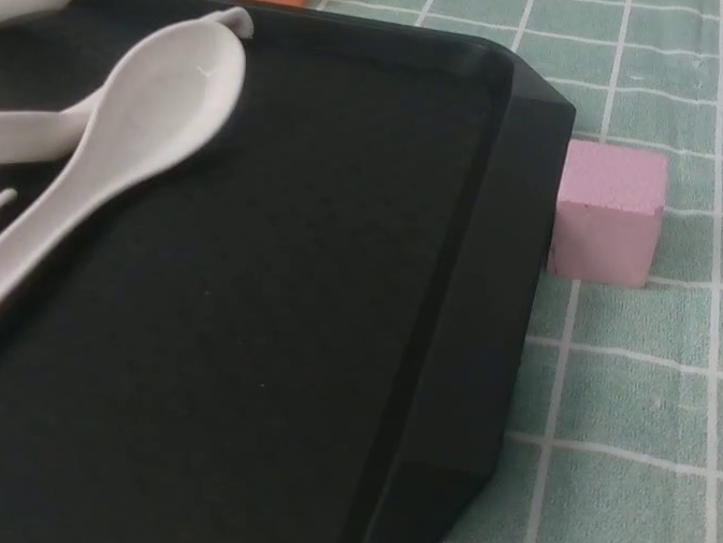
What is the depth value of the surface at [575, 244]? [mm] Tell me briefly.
Estimated at 314 mm.
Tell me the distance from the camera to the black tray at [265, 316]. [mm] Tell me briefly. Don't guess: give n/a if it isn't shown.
The camera is 313 mm from the black tray at [265, 316].
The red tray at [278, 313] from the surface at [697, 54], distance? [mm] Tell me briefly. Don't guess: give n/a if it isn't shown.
n/a
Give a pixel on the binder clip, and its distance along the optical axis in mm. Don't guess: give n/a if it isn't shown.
n/a
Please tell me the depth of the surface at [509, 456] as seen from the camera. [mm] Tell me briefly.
I'd say 271 mm.
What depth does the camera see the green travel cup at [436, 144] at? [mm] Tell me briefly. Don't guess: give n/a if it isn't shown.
n/a
